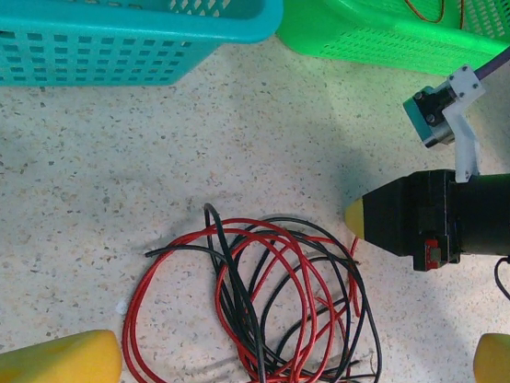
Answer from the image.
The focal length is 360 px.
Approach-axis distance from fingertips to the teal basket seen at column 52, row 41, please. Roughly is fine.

About 13 cm.

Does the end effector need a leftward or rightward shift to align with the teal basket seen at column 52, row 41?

Left, as far as I can tell.

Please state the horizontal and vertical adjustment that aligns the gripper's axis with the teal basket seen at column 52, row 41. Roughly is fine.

It's 12 cm to the left and 7 cm up.

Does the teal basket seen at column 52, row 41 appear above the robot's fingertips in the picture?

Yes.

